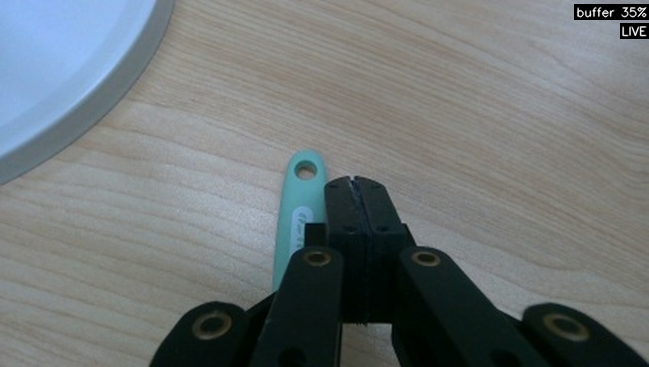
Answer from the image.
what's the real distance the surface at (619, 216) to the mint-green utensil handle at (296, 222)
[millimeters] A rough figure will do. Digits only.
122
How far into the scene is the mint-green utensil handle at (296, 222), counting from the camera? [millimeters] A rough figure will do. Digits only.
93
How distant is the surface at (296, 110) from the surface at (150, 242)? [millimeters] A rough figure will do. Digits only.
73
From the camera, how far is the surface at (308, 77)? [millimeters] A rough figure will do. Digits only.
140
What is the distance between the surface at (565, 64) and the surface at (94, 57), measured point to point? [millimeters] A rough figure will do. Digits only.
198
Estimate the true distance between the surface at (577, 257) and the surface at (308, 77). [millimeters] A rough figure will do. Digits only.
123
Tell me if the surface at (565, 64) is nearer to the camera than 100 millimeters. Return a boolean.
False
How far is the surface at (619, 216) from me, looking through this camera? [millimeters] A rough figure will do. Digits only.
124
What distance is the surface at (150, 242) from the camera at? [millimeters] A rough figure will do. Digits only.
115
